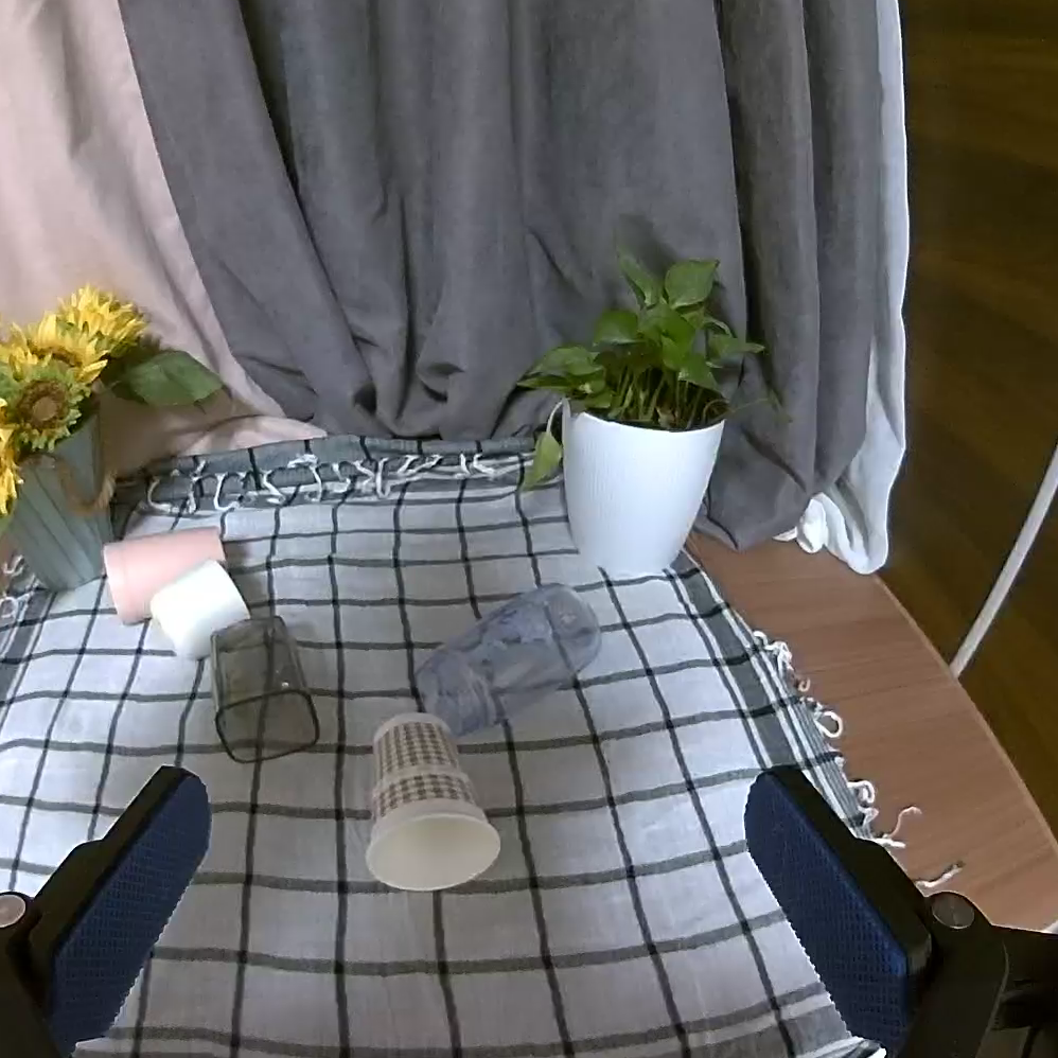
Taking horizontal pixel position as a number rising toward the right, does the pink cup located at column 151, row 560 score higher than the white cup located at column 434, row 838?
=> No
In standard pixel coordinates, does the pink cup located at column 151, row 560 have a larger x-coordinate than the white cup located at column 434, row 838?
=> No
